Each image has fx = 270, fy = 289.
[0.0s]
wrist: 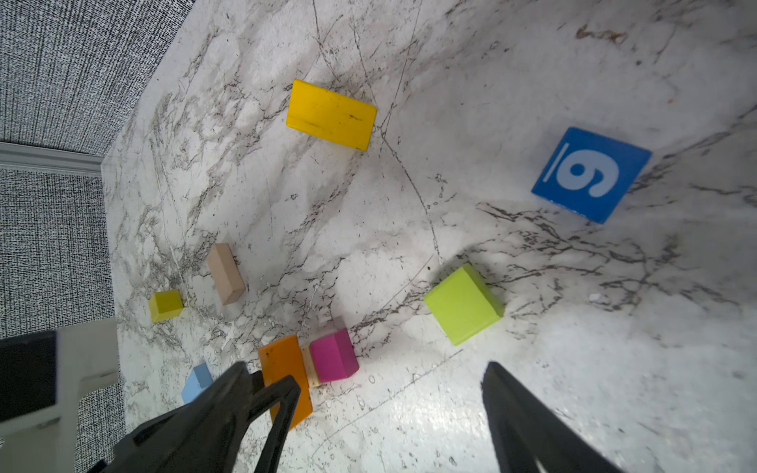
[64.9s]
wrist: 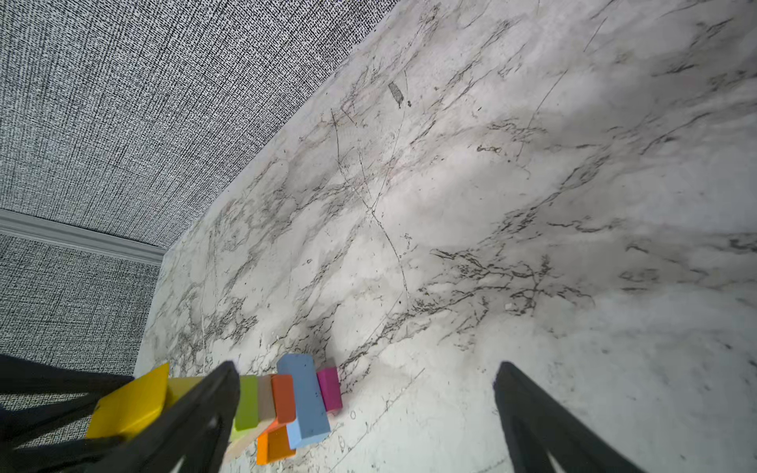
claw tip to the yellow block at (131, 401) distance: 5.9 inches
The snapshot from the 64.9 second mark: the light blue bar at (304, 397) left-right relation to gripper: Left
